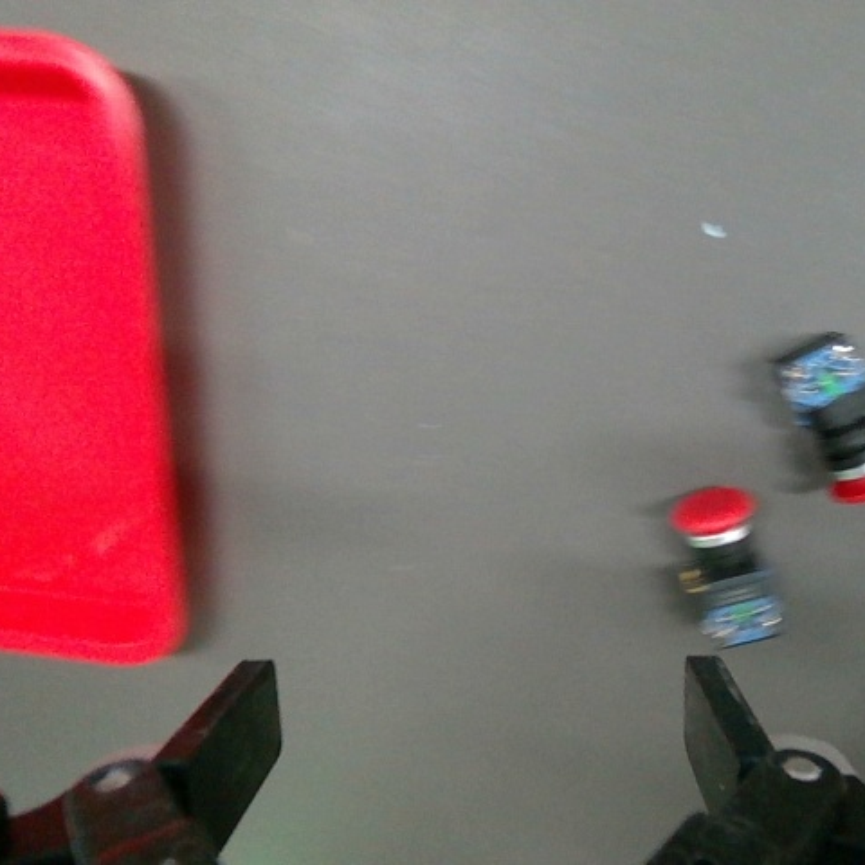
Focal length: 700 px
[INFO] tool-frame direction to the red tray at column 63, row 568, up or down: down
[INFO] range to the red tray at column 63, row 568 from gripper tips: 15.1 inches
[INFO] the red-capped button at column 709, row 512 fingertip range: 8.4 inches
